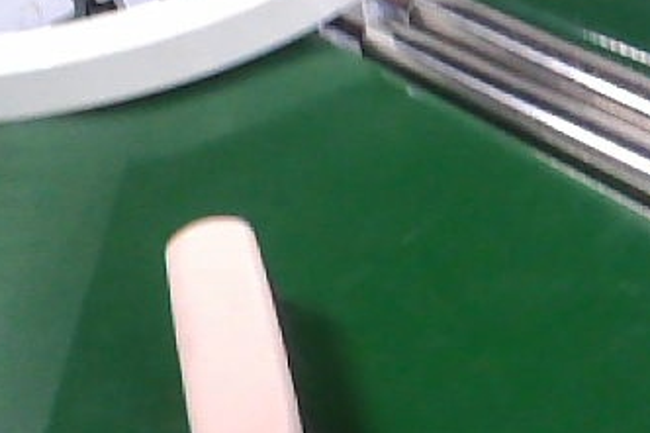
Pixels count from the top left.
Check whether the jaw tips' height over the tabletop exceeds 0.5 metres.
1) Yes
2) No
2
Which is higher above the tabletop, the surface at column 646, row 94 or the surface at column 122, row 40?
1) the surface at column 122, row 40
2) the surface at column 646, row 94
1
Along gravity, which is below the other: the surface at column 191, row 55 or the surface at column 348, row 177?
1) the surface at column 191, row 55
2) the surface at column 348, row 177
2
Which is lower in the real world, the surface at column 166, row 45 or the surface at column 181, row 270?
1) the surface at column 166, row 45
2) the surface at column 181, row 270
1
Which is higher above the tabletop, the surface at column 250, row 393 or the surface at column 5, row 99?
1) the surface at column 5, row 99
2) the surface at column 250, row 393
2
